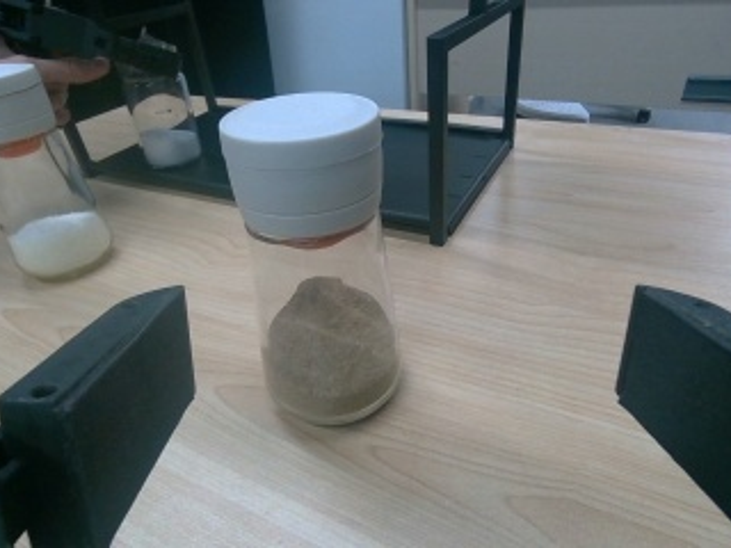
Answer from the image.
How long would a straight line from the brown-powder jar at pixel x=318, y=263 to pixel x=435, y=403 be? -> approx 10.8 centimeters
What distance separates pixel x=236, y=414 from pixel x=131, y=421? -> Best guess: 19.2 centimeters.
Looking at this photo, what's the depth of the brown-powder jar at pixel x=318, y=263? -> Its depth is about 19.0 centimeters.
depth of pixel x=686, y=83 -> Close to 136.2 centimeters.
